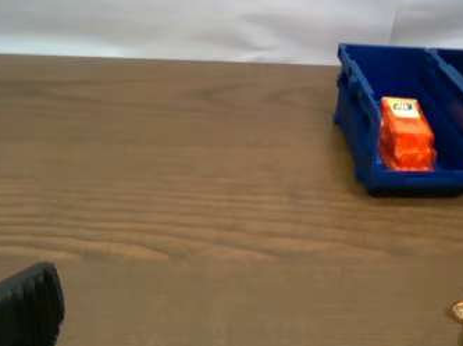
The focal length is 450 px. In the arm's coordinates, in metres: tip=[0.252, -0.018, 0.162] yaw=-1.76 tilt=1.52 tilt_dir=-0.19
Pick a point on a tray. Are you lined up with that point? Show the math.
Tray: pixel (419, 178)
Going straight down, the gripper lands: below the picture
Error right in the picture ≈ 0.119 m
Error up in the picture ≈ 0.246 m
Picture right, in the arm's axes = (cos(yaw), sin(yaw)) = (cos(-1.76), sin(-1.76)) = (-0.188, -0.982)
Picture up, in the arm's axes = (-sin(yaw), cos(yaw)) = (0.982, -0.188)
Move = error right × picture right + error up × picture up = 0.119 × (-0.188, -0.982) + 0.246 × (0.982, -0.188) = (0.219, -0.163) m
Goal = tip + move = (0.252, -0.018) + (0.219, -0.163) = (0.471, -0.181) m
Length of the move = √(0.219² + (-0.163)²) = 0.273 m
Lined up (within 0.02 m)? 0.273 ≥ 0.02, so no
